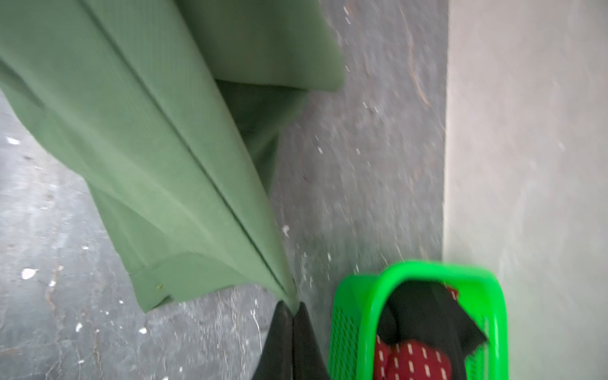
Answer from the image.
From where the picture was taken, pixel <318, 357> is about 7 cm away.
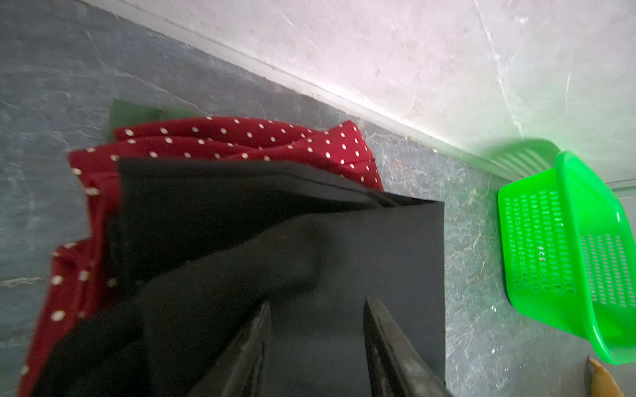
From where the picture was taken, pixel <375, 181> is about 17 cm away.
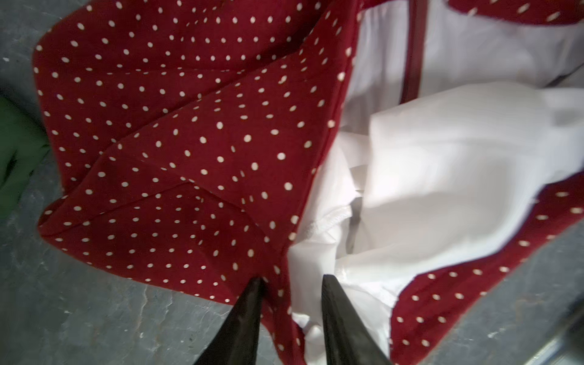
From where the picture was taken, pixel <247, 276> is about 12 cm away.
